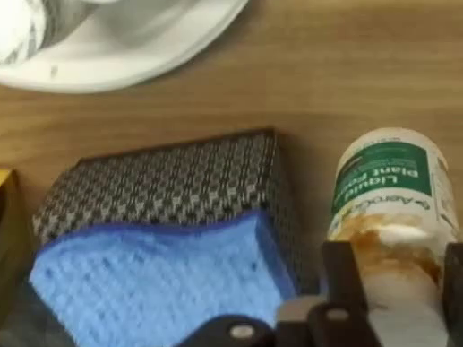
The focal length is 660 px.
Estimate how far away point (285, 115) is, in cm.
32.8
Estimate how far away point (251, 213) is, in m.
0.277
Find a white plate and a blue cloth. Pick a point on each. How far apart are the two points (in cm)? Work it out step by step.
White plate: at (142, 34), depth ≈ 29.3 cm
Blue cloth: at (134, 281), depth ≈ 29.1 cm
Offset across the image ≈ 11.0 cm
Depth offset = 29.3 - 29.1 = 0.2 cm
Distance = √(offset across the image² + depth offset²) = √(11.0² + 0.2²) = 11.0 cm
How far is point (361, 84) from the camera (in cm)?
31.5
